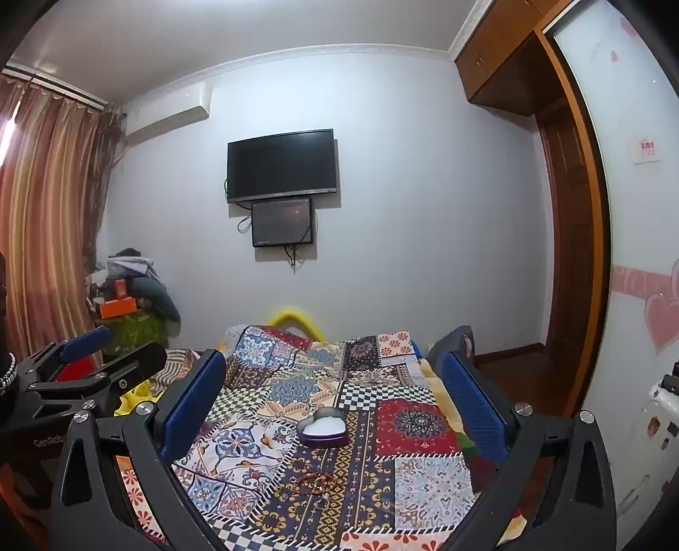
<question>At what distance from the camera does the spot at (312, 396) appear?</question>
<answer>0.57 metres</answer>
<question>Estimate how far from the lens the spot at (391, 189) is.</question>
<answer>1.59 metres</answer>
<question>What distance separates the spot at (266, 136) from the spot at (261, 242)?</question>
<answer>0.71 metres</answer>
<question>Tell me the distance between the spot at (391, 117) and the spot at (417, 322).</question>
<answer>1.43 metres</answer>
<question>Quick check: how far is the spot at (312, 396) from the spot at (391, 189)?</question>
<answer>1.39 metres</answer>
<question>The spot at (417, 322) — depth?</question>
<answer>1.70 metres</answer>
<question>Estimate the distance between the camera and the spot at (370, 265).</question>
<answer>1.66 metres</answer>
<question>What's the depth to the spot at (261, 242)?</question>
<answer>1.60 metres</answer>
